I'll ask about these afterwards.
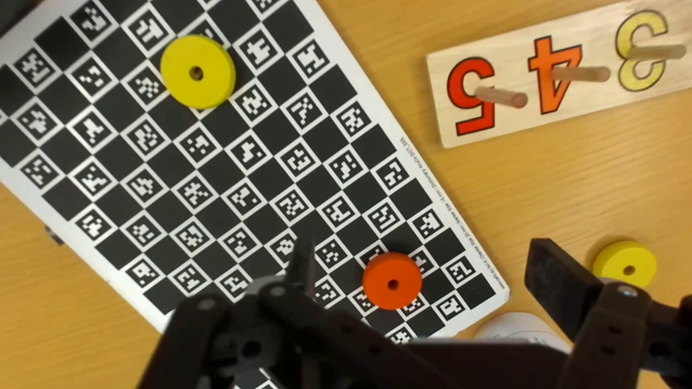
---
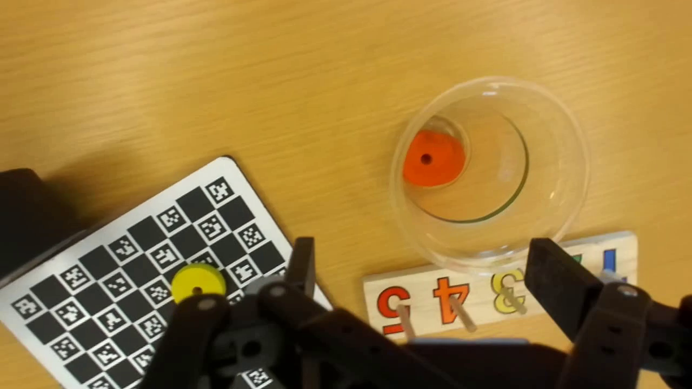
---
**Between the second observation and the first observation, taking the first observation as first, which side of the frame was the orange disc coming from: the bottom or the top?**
the bottom

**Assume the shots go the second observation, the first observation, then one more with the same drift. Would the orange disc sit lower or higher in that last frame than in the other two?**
lower

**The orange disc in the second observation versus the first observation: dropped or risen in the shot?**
risen

